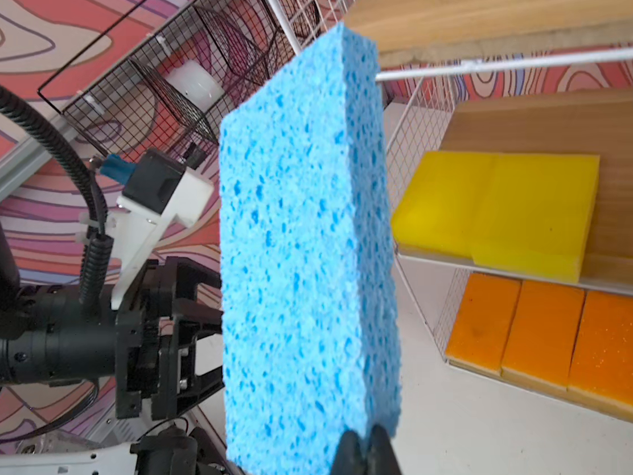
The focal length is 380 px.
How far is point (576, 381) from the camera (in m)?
0.41
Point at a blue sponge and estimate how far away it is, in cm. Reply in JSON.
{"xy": [306, 221], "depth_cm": 10.6}
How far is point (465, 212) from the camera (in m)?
0.29
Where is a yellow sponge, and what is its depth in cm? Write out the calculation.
Location: (530, 230)
Endpoints: (522, 272), (544, 154)
Apparent size = sqrt((544 - 522)**2 + (272 - 154)**2) = 120 px
Real size ~ 8.7 cm
Depth = focal length * real size / apparent size = 380 * 8.7 / 120 = 27.5 cm
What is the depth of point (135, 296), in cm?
24.4
